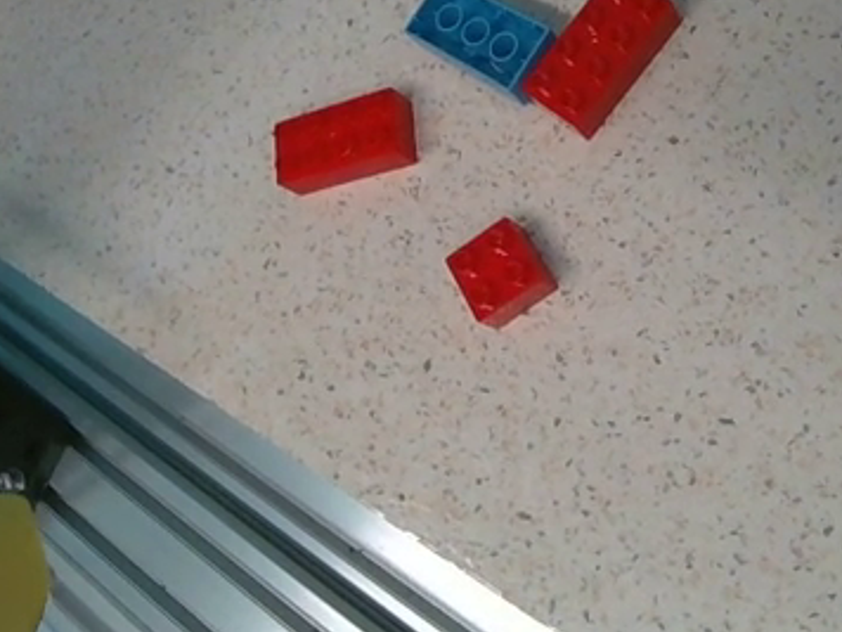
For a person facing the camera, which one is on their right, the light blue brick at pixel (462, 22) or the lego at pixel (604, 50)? the light blue brick
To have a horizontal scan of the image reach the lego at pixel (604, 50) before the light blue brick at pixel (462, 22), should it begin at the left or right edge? right
